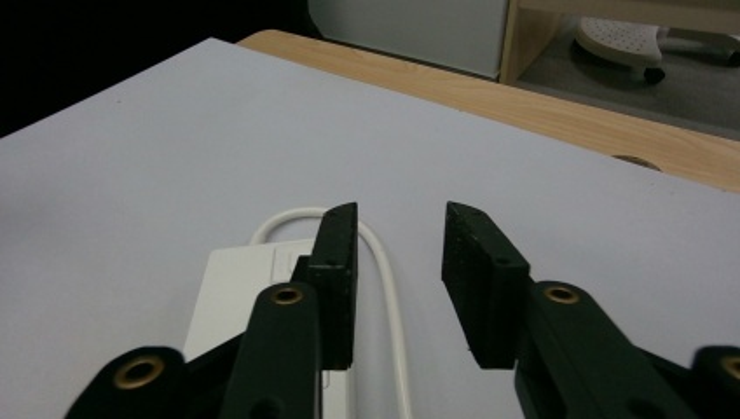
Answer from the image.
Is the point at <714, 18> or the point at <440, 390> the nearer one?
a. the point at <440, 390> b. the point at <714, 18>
a. the point at <440, 390>
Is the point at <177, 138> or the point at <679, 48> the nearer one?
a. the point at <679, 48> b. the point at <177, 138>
b. the point at <177, 138>
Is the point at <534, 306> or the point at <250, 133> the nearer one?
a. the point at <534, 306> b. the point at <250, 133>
a. the point at <534, 306>
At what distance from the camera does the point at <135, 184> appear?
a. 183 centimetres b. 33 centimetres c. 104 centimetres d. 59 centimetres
b. 33 centimetres
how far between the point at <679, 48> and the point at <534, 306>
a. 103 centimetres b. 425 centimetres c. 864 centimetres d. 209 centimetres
d. 209 centimetres
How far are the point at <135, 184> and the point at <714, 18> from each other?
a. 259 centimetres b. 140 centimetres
b. 140 centimetres
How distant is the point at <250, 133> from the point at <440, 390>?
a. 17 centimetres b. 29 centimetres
b. 29 centimetres
